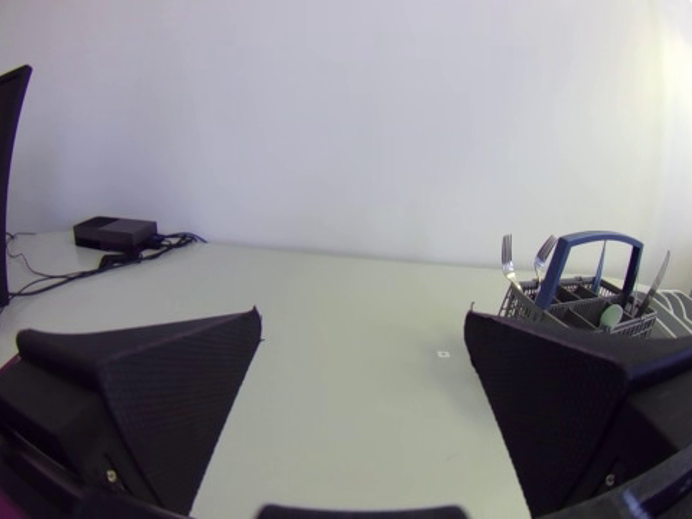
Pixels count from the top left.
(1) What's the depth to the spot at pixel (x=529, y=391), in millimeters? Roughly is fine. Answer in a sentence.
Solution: In camera coordinates, the spot at pixel (x=529, y=391) has a depth of 64 millimeters.
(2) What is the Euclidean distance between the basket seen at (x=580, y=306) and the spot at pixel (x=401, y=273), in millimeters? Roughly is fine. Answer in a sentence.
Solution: From the basket seen at (x=580, y=306) to the spot at pixel (x=401, y=273) it is 429 millimeters.
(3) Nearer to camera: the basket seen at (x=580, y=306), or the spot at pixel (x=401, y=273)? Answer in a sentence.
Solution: When the basket seen at (x=580, y=306) and the spot at pixel (x=401, y=273) are compared by distance to the camera, the closer is the basket seen at (x=580, y=306).
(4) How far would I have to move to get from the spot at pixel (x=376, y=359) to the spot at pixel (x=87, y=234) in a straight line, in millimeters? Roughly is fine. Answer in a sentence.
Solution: From the spot at pixel (x=376, y=359) to the spot at pixel (x=87, y=234) it is 783 millimeters.
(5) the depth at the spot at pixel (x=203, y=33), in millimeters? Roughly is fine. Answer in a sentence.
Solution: The distance from the camera to the spot at pixel (x=203, y=33) is 617 millimeters.
